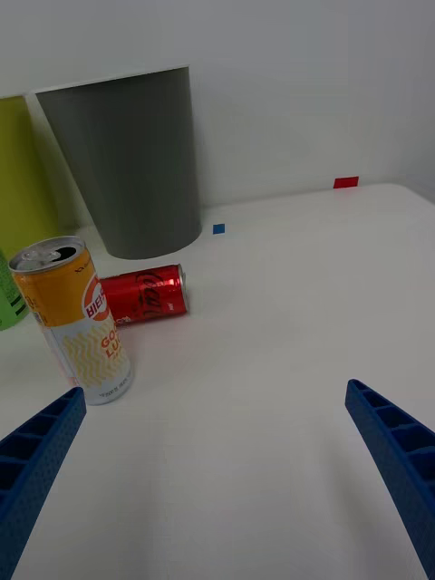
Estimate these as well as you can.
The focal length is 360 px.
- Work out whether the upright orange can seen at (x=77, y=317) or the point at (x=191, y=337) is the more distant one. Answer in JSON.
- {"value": "point at (x=191, y=337)"}
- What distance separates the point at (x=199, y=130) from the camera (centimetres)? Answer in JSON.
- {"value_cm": 58.0}
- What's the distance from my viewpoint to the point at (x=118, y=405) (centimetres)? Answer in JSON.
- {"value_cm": 29.6}
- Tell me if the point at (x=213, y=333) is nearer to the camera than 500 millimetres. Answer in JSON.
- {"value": true}
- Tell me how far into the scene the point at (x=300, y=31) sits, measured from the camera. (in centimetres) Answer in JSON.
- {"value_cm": 51.3}
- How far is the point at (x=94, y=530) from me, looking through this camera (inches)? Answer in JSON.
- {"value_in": 8.5}
